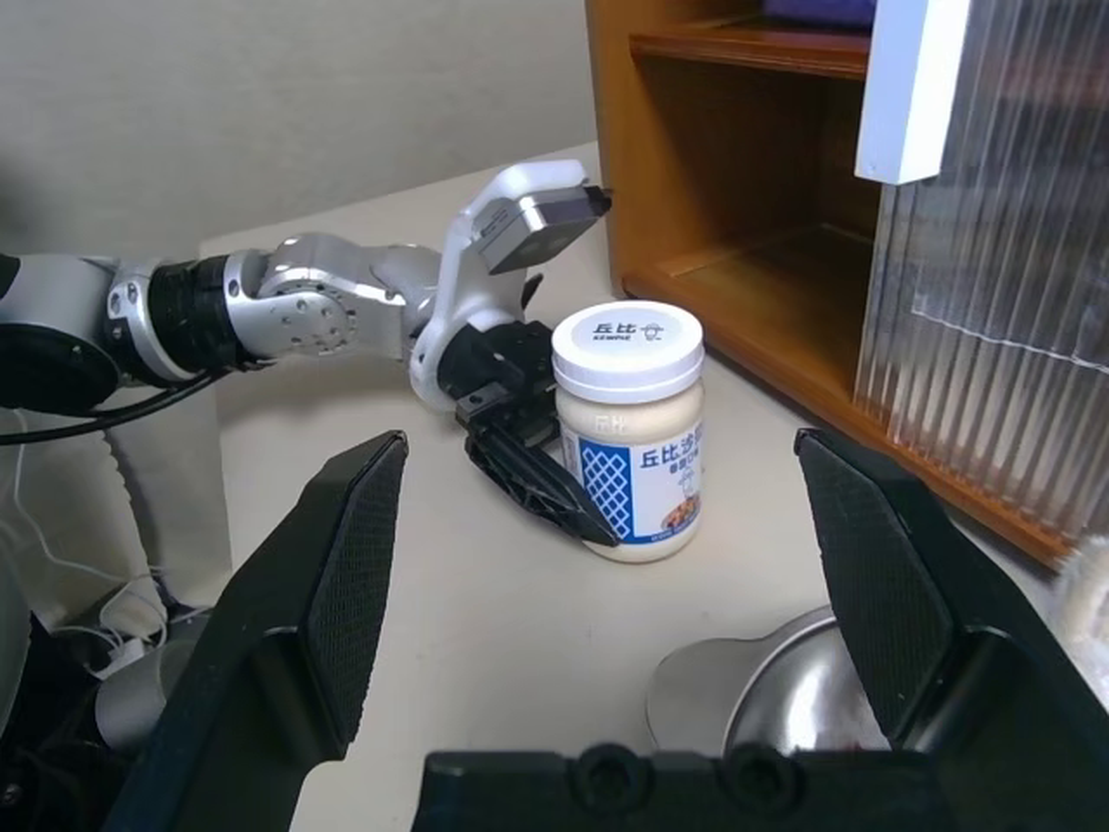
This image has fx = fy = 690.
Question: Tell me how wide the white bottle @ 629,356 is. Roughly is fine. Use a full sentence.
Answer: To fit around the white bottle @ 629,356, the fingers should spread 5 cm.

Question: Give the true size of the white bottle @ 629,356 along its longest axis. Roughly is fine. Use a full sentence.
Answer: At full length, the white bottle @ 629,356 measures close to 10 cm.

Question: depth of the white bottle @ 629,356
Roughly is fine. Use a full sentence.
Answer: The scene depth at the white bottle @ 629,356 is 24 cm.

